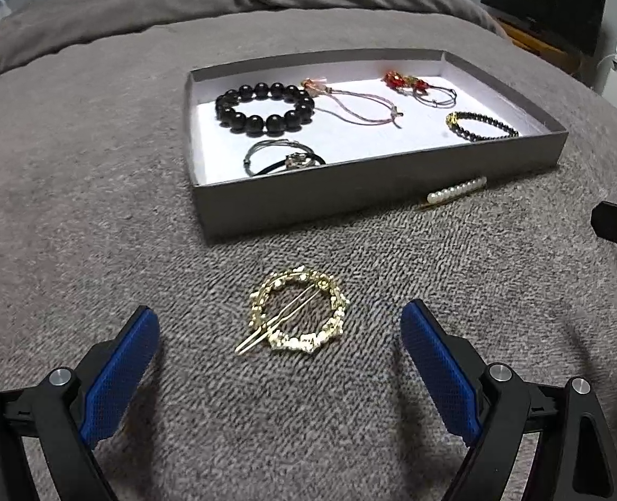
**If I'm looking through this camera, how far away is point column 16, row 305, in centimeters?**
12.5 cm from the camera.

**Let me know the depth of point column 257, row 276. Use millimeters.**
It's roughly 149 mm from the lens.

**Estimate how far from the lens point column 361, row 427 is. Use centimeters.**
I'd say 11.7 cm.

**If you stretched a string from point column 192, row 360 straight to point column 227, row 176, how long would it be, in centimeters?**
Looks like 12.0 cm.

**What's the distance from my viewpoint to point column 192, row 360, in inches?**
4.8 in, roughly.

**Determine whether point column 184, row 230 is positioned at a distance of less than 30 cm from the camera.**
Yep.

